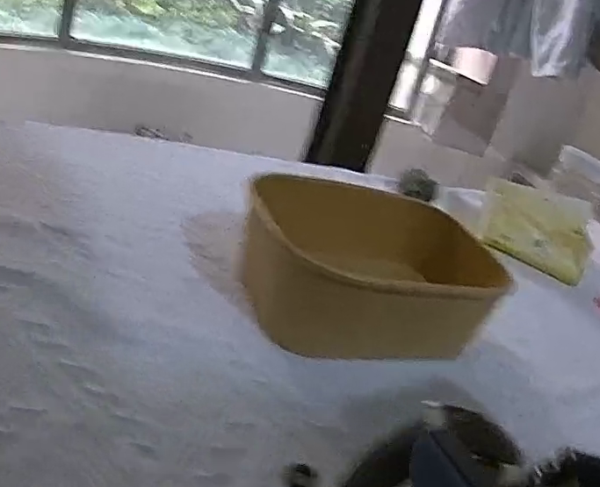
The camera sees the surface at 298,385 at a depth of 26.1 centimetres.
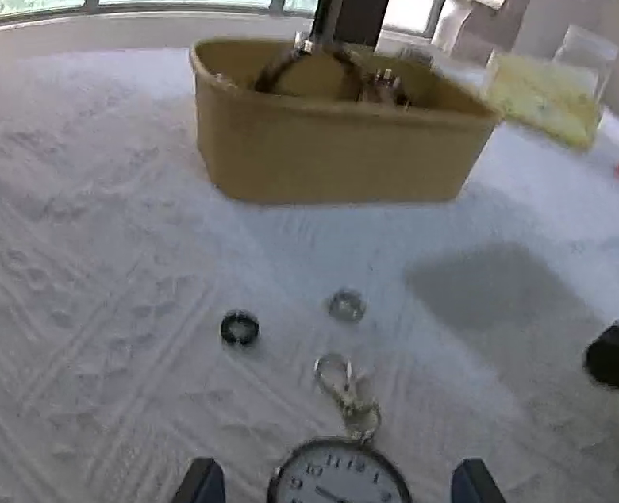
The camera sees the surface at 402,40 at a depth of 207.5 centimetres.
